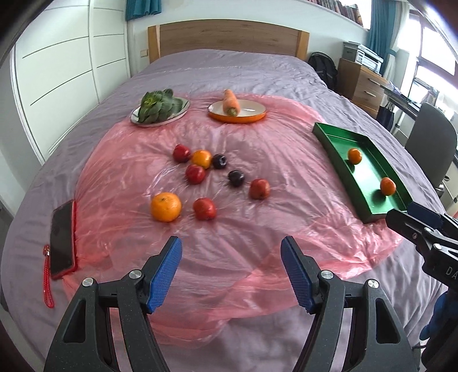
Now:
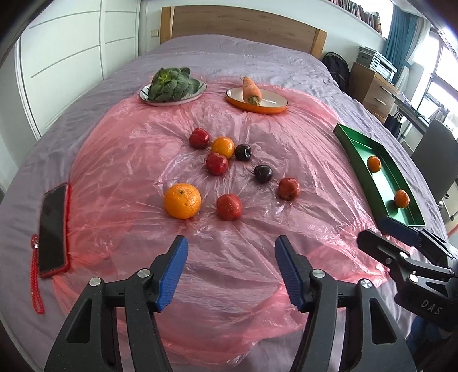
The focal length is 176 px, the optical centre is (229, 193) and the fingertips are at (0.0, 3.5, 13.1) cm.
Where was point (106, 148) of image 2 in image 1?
[103, 169]
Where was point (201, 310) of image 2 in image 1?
[174, 291]
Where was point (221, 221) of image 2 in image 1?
[198, 221]
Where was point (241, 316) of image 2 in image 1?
[208, 297]
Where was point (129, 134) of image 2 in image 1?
[122, 155]
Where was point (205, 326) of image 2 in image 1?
[178, 305]
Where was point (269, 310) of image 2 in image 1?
[233, 293]
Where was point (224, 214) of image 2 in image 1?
[199, 215]
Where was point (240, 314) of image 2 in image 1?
[207, 295]
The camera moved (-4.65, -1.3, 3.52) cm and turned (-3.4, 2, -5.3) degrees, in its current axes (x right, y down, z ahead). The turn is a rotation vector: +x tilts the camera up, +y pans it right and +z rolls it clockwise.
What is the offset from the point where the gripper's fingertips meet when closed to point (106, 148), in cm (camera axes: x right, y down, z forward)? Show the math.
Match in image 1: (103, 169)
Lens distortion: too large to triangulate
Depth by eye ≈ 22.7 cm
Right of the camera ≈ -20.1 cm
Down from the camera ≈ -7.2 cm
From the fingertips = (right, down, depth) − fingertips = (-20.1, -7.2, 22.7) − (0.0, 3.5, 13.1) = (-20.1, -10.7, 9.6) cm
Between the fingers? no
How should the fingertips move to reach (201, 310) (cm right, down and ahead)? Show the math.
Match in image 1: (174, 291)
Lens distortion: too large to triangulate
Depth by eye ≈ 13.1 cm
Right of the camera ≈ -2.6 cm
Down from the camera ≈ 10.5 cm
From the fingertips = (right, down, depth) − fingertips = (-2.6, 10.5, 13.1) − (0.0, 3.5, 13.1) = (-2.6, 7.0, 0.0) cm
Between the fingers? no
